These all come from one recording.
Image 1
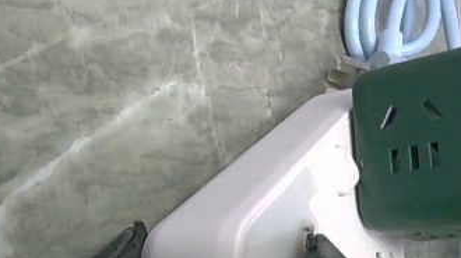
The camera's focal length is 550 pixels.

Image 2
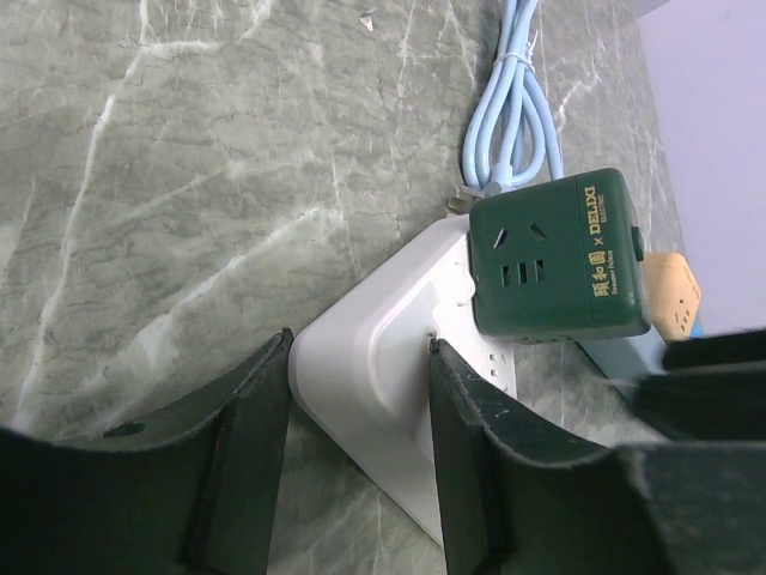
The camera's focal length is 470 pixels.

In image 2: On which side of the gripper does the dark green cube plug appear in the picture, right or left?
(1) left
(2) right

(2) right

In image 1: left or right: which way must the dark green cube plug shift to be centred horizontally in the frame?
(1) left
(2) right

(1) left

